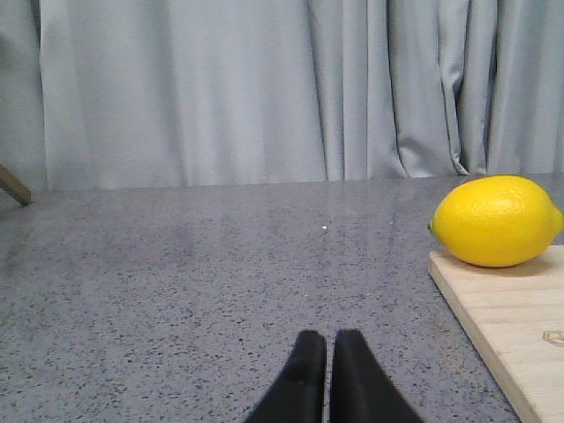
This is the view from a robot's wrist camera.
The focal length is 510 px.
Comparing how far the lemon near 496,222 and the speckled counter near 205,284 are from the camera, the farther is the speckled counter.
